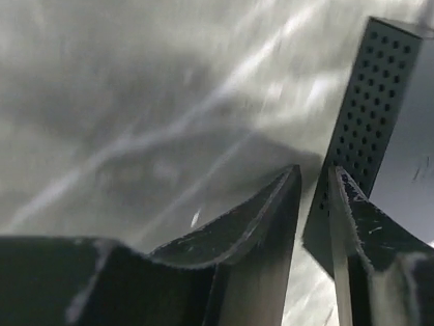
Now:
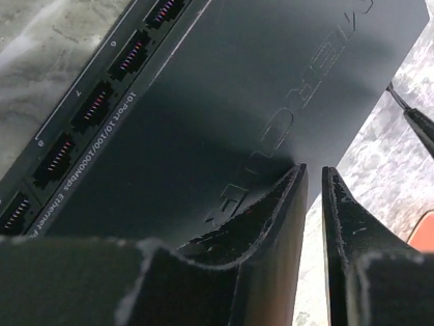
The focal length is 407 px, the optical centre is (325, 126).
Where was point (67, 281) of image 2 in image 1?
on the gripper
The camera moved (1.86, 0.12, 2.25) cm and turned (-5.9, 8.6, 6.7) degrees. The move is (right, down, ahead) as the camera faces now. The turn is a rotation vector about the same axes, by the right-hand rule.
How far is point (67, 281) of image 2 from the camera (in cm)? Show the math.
In image 1: it moves with the camera, so can't triangulate
Estimated depth ≈ 3.3 cm
